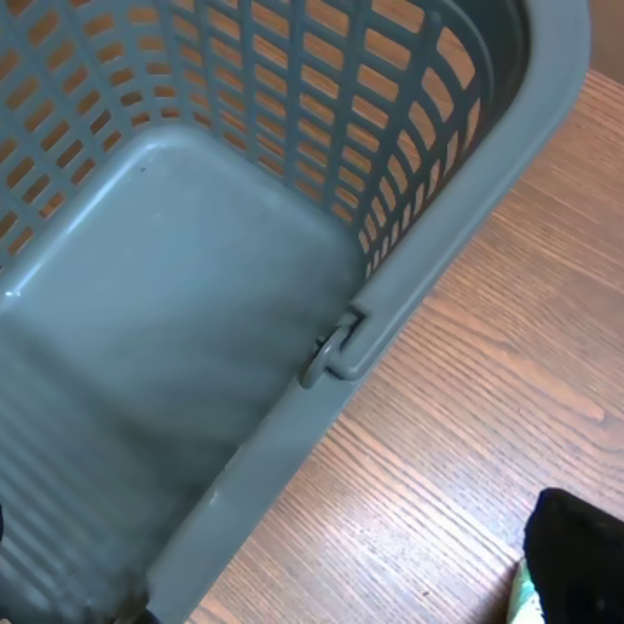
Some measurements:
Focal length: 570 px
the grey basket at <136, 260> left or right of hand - left
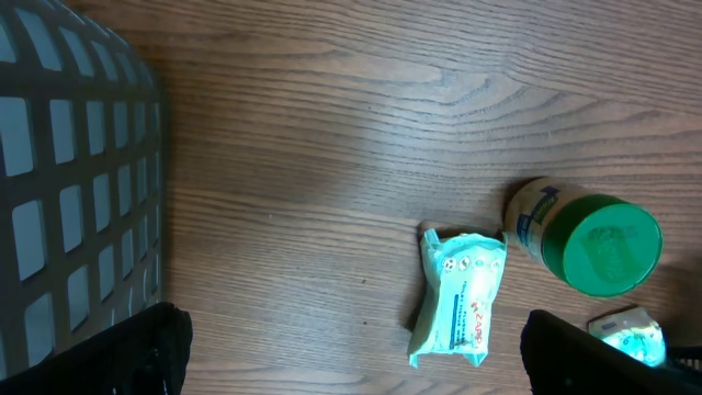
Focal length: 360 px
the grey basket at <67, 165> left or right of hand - left
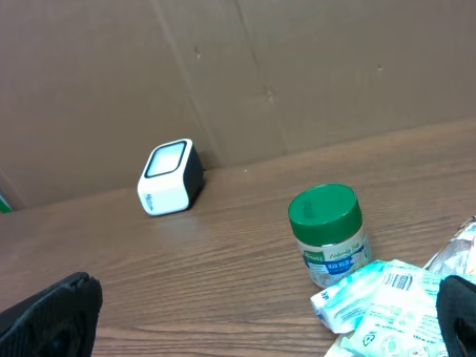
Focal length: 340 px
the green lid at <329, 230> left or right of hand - right
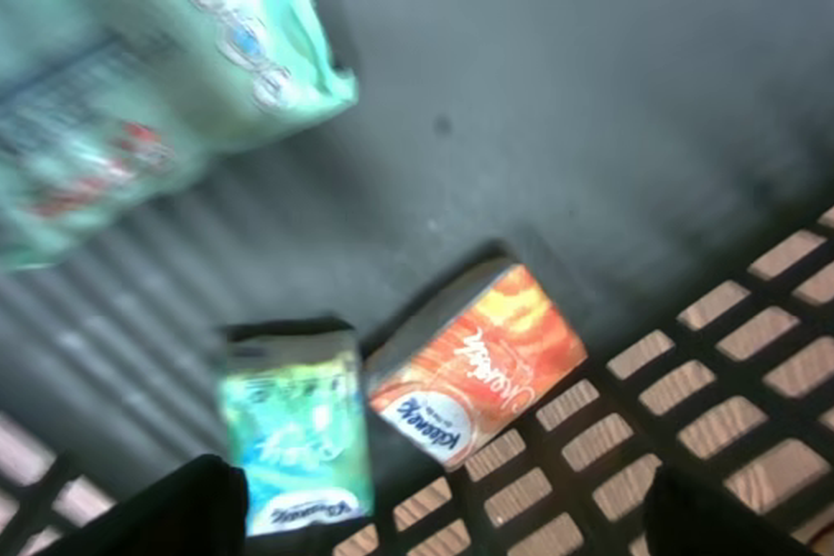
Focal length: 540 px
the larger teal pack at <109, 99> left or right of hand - left
